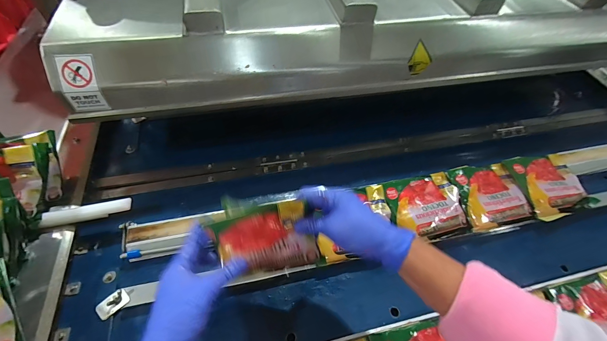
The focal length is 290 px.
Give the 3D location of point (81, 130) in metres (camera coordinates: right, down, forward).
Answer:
(-0.442, -0.079, 0.570)

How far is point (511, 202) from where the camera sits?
0.542 m

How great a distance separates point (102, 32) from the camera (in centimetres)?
43.2

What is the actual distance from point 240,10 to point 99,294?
1.649ft

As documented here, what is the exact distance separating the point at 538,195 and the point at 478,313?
1.328 ft

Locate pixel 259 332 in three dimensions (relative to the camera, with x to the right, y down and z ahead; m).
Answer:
(-0.062, 0.231, 0.407)

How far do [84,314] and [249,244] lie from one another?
0.925 ft

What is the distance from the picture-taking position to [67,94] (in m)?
0.423

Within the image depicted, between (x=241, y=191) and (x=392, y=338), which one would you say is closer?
(x=392, y=338)

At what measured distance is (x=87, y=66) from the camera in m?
0.417

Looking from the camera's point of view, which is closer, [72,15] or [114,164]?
[72,15]

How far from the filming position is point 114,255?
45.7 centimetres

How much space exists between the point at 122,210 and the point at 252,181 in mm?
222

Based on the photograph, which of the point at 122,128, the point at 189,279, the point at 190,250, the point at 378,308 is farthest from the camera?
the point at 122,128

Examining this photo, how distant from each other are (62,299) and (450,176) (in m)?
0.674

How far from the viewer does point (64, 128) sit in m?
0.566

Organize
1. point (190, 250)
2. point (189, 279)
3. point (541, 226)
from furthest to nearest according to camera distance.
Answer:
point (541, 226) → point (190, 250) → point (189, 279)

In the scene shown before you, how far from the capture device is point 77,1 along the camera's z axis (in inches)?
18.74

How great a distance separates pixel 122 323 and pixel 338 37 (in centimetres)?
55.2

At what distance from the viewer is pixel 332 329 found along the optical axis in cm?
42.2

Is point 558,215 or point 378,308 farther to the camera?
point 558,215

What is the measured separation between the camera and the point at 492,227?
1.697ft

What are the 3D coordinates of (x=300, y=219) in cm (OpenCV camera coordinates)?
(-0.3, 5.8, 34.3)
